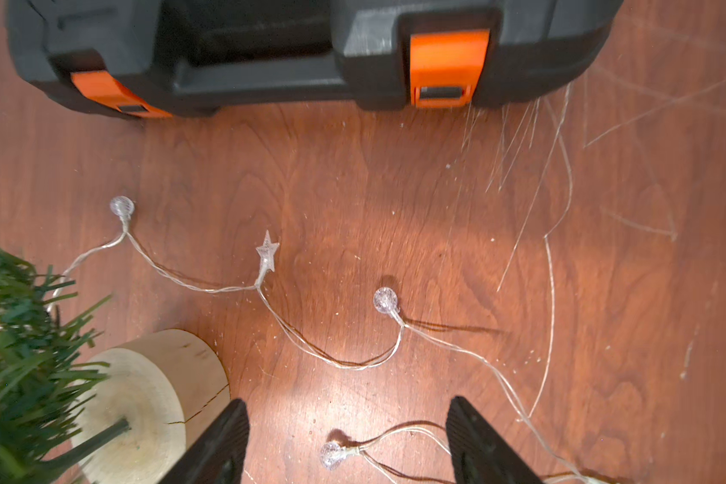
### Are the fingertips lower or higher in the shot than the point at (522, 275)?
The fingertips are lower in the shot.

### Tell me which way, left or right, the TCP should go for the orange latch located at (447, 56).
That's right.

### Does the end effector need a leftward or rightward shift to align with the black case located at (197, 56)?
Left, judging by the image.

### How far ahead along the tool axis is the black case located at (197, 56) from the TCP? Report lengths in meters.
Estimated 0.165 m.

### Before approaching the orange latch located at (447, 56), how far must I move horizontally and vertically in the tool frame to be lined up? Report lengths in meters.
Move the gripper 0.044 m right and 0.104 m up.

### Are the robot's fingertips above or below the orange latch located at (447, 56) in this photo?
In the photo, the robot's fingertips are below the orange latch located at (447, 56).

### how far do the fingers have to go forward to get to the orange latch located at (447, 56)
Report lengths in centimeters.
9.4 cm from the fingertips.

